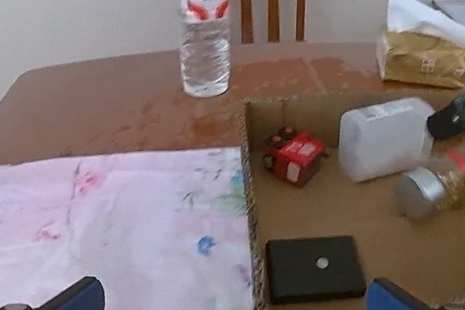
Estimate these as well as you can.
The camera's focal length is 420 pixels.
If the red toy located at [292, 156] were mistakenly moved to exactly where the white bottle located at [382, 138] is, would it shift to the left or right?
A: right B: left
A: right
If I tell someone standing where the camera is to look right of the red toy to find the white bottle located at [382, 138], is that correct advice?
A: no B: yes
B: yes
